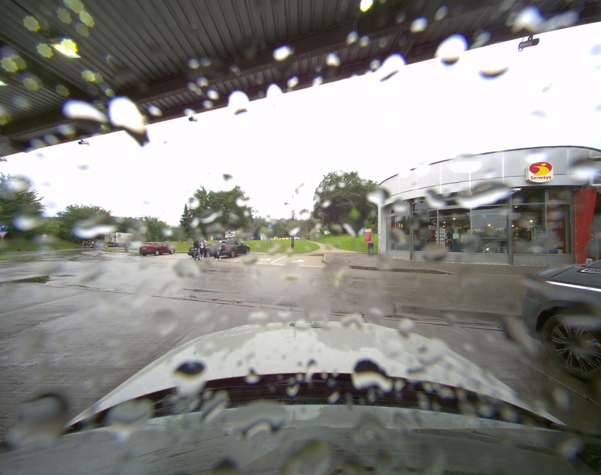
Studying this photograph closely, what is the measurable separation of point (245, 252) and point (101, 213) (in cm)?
6193

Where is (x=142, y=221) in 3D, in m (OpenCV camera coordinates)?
(-49.57, -4.48, 68.94)

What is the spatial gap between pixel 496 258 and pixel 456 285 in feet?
20.2

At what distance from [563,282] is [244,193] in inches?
2254

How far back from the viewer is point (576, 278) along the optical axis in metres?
2.43

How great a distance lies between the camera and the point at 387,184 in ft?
51.3

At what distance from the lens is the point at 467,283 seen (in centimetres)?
733

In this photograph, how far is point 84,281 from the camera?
863 cm

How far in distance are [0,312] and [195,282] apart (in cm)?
418

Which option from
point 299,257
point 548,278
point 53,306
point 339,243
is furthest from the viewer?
point 339,243

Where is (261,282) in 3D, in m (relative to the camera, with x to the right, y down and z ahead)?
(-1.52, 1.60, 7.94)

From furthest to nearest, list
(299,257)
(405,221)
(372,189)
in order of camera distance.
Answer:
(372,189)
(405,221)
(299,257)

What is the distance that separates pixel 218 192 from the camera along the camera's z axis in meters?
50.6

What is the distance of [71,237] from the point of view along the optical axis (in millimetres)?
53494

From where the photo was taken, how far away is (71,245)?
5227 cm

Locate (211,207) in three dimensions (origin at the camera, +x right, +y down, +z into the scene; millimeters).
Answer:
(-22139, -6674, 53359)

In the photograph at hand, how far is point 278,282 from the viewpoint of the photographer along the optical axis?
7.80m

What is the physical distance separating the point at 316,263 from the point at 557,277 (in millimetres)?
11436

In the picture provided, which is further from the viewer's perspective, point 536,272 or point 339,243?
point 339,243

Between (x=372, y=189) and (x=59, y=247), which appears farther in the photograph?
(x=59, y=247)

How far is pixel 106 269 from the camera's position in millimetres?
12782

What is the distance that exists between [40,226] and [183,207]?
90.9 ft

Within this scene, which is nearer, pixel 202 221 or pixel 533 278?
pixel 533 278
